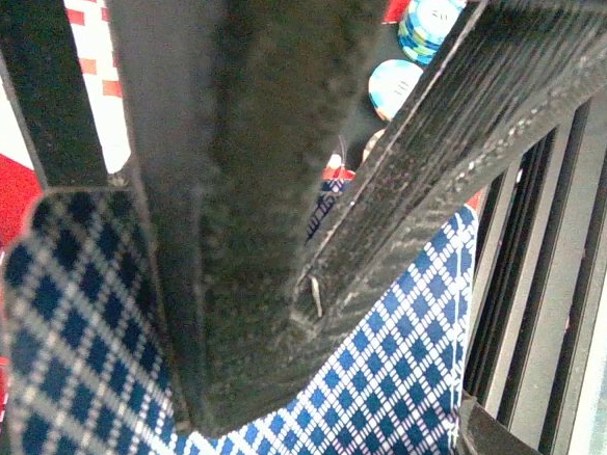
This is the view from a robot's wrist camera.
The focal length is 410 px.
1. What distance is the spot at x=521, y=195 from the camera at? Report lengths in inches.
Approx. 10in.
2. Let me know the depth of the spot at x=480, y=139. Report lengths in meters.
Approx. 0.05m.
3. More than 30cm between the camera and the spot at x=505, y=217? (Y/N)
N.
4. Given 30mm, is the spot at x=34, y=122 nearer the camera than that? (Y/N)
N.
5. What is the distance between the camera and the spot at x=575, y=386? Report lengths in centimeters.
Approx. 24cm.
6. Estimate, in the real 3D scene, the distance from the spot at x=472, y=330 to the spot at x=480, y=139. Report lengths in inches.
Approx. 9in.
